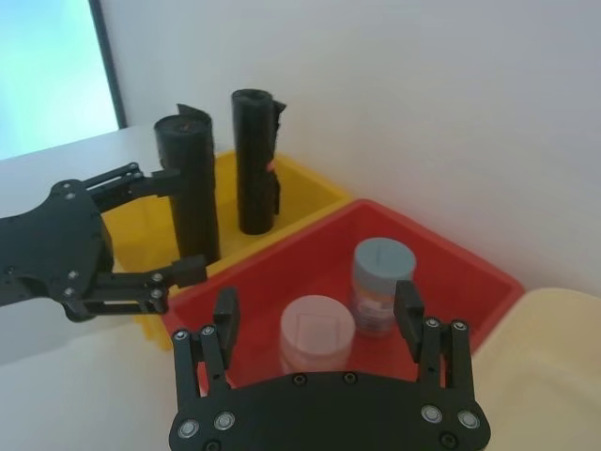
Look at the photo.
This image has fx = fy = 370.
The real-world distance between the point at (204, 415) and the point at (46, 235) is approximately 14.1 centimetres.
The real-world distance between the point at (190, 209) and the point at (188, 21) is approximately 37.9 centimetres.
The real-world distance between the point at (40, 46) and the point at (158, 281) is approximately 68.0 centimetres.
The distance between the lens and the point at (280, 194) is 44.6 centimetres.
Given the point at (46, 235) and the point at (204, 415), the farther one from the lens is the point at (46, 235).
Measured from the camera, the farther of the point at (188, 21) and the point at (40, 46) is the point at (40, 46).
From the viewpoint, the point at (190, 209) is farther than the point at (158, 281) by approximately 12.0 centimetres.
